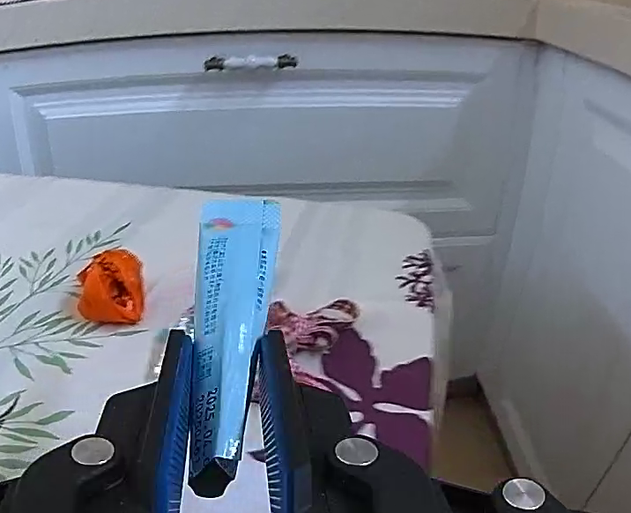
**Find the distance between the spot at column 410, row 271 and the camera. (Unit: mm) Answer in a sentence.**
Along the camera's viewing axis, the spot at column 410, row 271 is 383mm out.

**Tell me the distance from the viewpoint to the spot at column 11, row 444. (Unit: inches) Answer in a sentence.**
The estimated depth of the spot at column 11, row 444 from the camera is 8.9in.

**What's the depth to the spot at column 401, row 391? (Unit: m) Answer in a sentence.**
The camera sees the spot at column 401, row 391 at a depth of 0.280m.

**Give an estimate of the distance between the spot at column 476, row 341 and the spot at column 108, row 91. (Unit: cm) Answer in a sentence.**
From the spot at column 476, row 341 to the spot at column 108, row 91 it is 75.5cm.

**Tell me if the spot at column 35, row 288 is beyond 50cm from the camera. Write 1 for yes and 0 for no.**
0

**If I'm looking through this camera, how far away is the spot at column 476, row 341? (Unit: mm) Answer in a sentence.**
From the lens, the spot at column 476, row 341 is about 976mm away.

